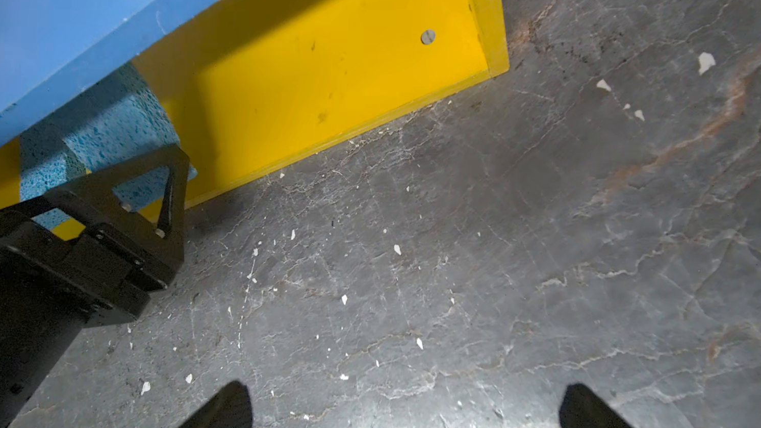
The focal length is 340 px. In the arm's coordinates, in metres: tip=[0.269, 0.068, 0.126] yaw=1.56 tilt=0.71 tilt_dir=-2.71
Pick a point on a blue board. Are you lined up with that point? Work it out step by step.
Blue board: pixel (63, 26)
Going straight down, the gripper lands at: (481, 327)
Gap right in the picture ≈ -0.135 m
Gap up in the picture ≈ 0.120 m
Picture right, in the arm's axes = (cos(yaw), sin(yaw)) = (cos(1.56), sin(1.56)) = (0.011, 1.000)
Picture up, in the arm's axes = (-sin(yaw), cos(yaw)) = (-1.000, 0.011)
Move = gap right × picture right + gap up × picture up = -0.135 × (0.011, 1.000) + 0.120 × (-1.000, 0.011) = (-0.121, -0.134) m
Goal = tip + move = (0.269, 0.068) + (-0.121, -0.134) = (0.148, -0.066) m
Length of the move = √((-0.121)² + (-0.134)²) = 0.181 m
Lined up (within 0.02 m)? 0.181 ≥ 0.02, so no
